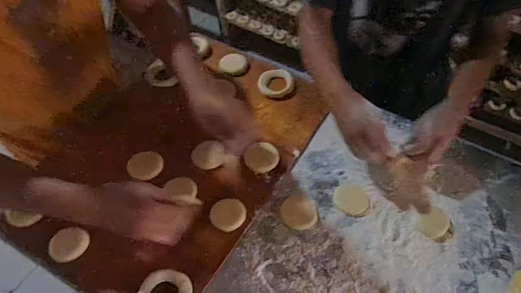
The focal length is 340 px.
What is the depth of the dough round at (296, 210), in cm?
62.7
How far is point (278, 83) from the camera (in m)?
0.767
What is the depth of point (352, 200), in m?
0.642
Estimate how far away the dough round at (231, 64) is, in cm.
80.4
